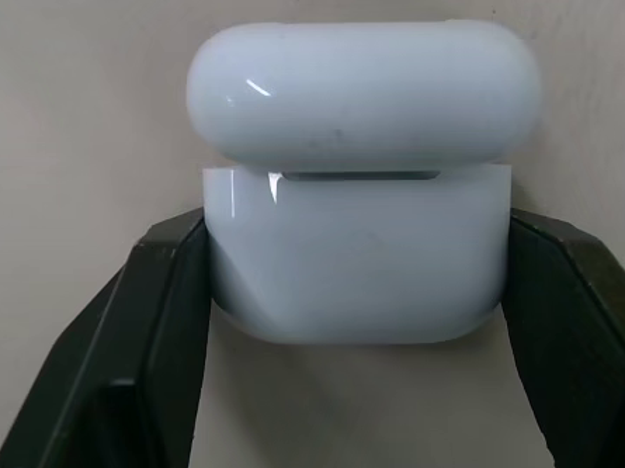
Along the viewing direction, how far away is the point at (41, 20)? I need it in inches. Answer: 3.9
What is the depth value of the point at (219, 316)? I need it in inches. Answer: 3.8
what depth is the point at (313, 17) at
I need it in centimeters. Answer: 9.5
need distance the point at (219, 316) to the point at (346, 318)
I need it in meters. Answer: 0.024
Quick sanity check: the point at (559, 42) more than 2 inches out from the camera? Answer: yes
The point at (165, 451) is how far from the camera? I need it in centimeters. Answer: 6.7
